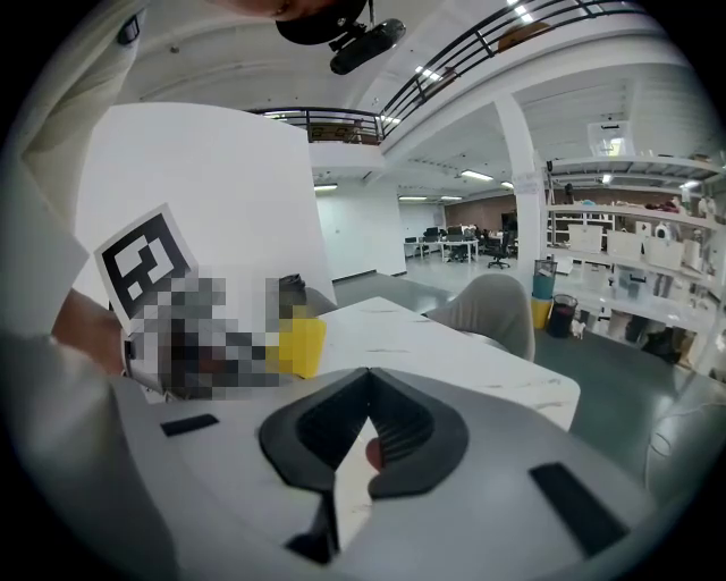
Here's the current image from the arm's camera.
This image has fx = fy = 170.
the spot at (255, 250) observed depth (centimeters): 101
the spot at (327, 148) observed depth (centimeters): 252
the spot at (430, 134) observed depth (centimeters): 187
the spot at (267, 200) observed depth (centimeters): 102
the spot at (486, 163) observed depth (centimeters): 314
